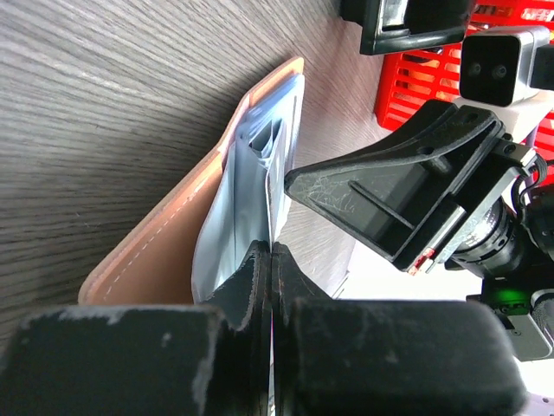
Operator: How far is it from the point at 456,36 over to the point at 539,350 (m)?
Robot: around 0.234 meters
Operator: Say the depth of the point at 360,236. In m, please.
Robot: around 0.195 meters
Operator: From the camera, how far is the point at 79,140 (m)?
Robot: around 0.087 meters
